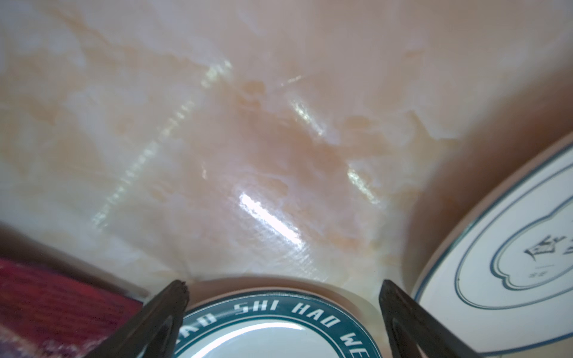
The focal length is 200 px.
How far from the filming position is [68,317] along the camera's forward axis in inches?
3.29

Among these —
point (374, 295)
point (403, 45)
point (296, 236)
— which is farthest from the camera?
point (374, 295)

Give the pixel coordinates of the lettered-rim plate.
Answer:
(279, 338)

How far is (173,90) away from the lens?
61 millimetres

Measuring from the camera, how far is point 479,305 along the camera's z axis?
0.135m

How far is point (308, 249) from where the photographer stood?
100mm

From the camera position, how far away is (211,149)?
7.1cm

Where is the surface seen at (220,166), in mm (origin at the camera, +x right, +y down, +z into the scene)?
(-23, -3, 75)

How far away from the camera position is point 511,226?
0.327ft

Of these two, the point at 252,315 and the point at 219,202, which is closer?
the point at 219,202

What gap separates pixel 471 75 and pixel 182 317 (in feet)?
0.473

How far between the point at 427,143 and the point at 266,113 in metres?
0.064

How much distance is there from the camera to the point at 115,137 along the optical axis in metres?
0.066

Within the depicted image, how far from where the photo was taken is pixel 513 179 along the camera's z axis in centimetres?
6.9

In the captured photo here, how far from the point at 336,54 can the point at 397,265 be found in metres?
0.110

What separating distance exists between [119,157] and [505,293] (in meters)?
0.225

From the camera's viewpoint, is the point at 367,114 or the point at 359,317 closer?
the point at 367,114

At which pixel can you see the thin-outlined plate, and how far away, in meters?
(511,263), 0.115 meters

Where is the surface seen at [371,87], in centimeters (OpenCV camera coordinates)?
(3.0, -2.8, 6.7)
